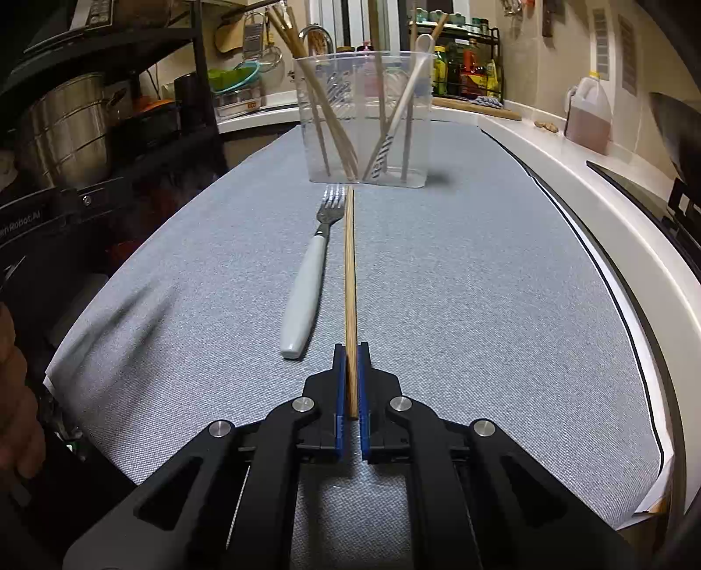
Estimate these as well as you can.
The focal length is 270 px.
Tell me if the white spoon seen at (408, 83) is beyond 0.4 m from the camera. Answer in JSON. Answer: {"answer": false}
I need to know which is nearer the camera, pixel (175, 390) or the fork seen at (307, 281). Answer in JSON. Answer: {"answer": "pixel (175, 390)"}
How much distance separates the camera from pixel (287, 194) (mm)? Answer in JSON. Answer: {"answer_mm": 284}
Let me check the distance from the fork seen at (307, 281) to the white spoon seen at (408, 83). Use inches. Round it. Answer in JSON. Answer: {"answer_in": 9}
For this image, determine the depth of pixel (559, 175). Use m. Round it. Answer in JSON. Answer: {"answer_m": 0.23}
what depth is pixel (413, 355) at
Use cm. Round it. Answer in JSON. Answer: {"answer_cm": 13}
